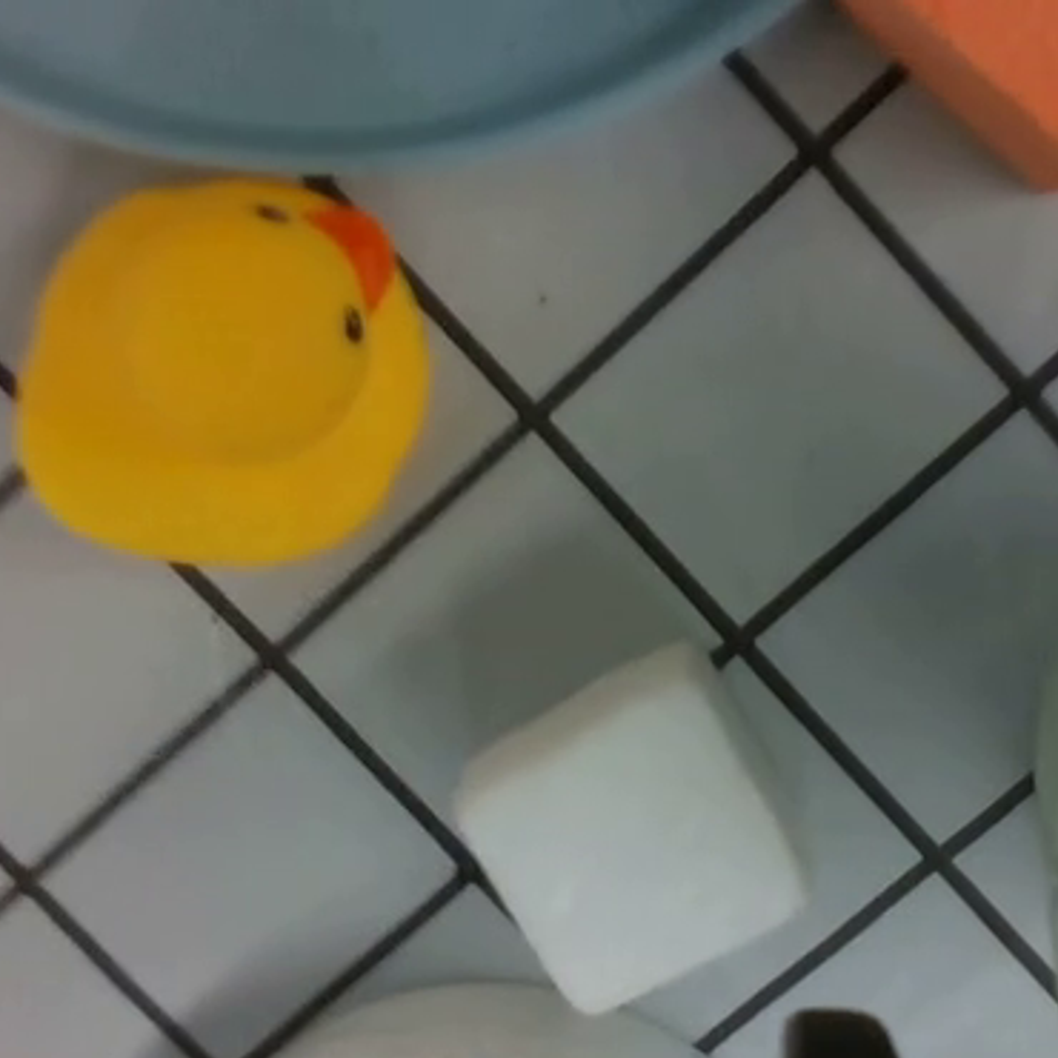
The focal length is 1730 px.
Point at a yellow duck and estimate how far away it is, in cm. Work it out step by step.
Position in the image: (221, 398)
Endpoints: (21, 371), (427, 371)
Span in the image = 427 - 21 = 406 px
True span ≈ 4.8 cm
Distance from the camera = focal length · true span / span in the image = 1730 · 4.8 / 406 = 20.5 cm
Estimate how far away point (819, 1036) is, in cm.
10.7
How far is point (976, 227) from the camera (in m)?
0.225
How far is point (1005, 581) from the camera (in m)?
0.231
